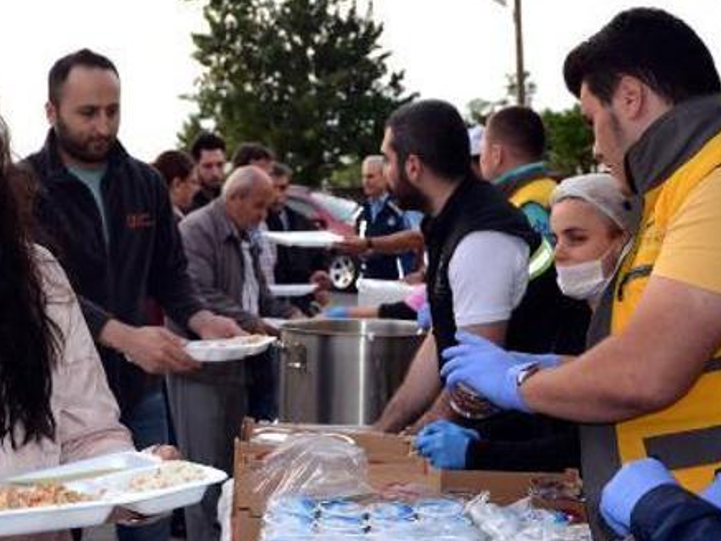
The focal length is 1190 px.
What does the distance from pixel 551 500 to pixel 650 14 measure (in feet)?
3.60

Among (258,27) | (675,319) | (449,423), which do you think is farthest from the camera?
(258,27)

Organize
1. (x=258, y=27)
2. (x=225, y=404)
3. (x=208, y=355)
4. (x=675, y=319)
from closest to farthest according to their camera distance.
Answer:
(x=675, y=319) < (x=208, y=355) < (x=225, y=404) < (x=258, y=27)

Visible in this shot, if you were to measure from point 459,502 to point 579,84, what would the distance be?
96 centimetres

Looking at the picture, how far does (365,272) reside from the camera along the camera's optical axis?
986 centimetres

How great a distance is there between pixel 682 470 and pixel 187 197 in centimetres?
593

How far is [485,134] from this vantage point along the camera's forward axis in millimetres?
5668

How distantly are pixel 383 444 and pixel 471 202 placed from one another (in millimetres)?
780

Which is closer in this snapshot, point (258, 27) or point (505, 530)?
point (505, 530)

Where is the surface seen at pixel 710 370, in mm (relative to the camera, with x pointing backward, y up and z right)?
(-2242, -187, 654)

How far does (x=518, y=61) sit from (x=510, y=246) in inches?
1114

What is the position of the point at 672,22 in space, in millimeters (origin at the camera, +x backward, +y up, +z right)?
(-2512, 520, 653)

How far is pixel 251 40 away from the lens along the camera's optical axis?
42938 millimetres

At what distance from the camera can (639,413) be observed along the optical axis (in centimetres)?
224

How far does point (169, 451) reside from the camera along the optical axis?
216 cm

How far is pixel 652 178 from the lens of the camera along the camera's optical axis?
241cm

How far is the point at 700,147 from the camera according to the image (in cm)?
234

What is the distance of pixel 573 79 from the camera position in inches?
104

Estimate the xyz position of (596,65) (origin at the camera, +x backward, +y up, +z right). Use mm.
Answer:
(-2527, 434, 498)

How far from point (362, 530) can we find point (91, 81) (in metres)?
2.11

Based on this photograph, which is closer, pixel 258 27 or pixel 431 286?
pixel 431 286

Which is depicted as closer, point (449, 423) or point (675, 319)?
point (675, 319)

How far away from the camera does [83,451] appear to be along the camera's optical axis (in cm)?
221
